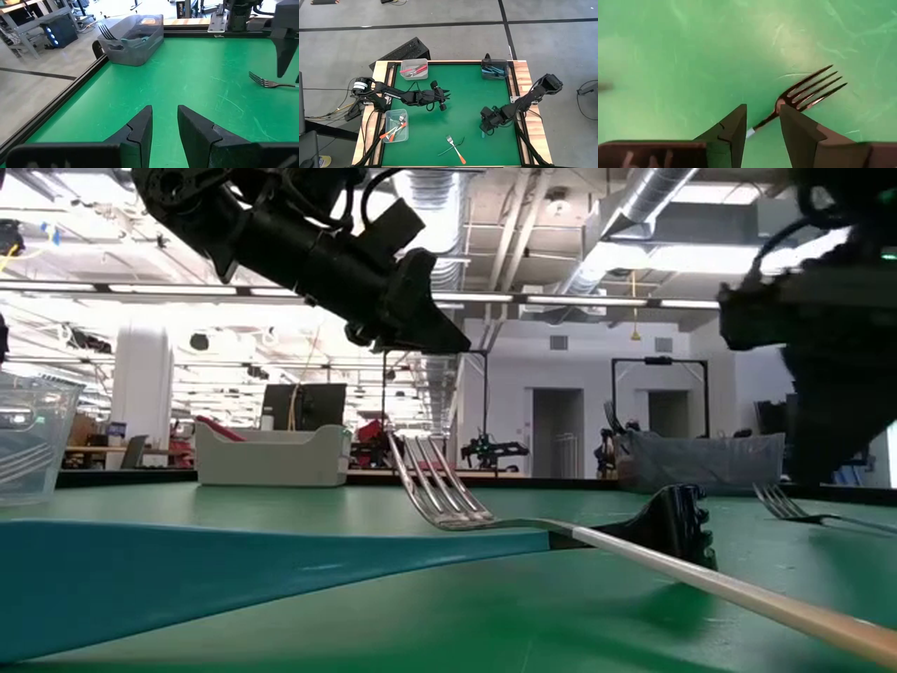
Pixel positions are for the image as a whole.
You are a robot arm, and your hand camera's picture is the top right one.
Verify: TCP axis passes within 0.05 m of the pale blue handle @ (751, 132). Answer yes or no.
Yes
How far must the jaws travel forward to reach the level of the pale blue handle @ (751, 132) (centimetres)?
1.9 cm along the approach axis.
